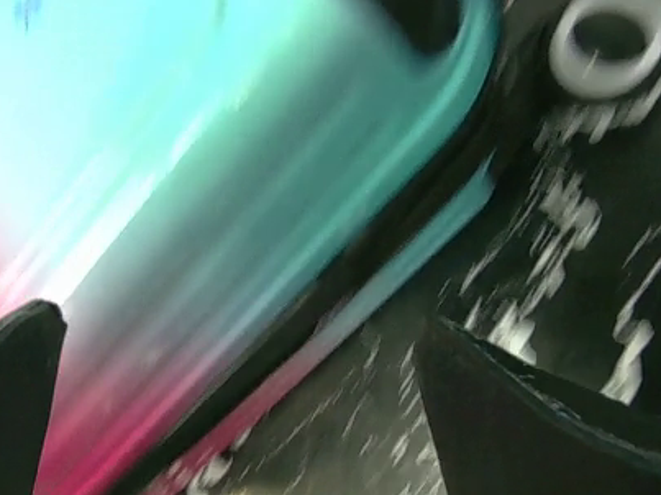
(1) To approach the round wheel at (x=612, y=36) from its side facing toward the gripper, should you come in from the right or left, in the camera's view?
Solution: Left.
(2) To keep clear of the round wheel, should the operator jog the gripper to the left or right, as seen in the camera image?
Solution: Left.
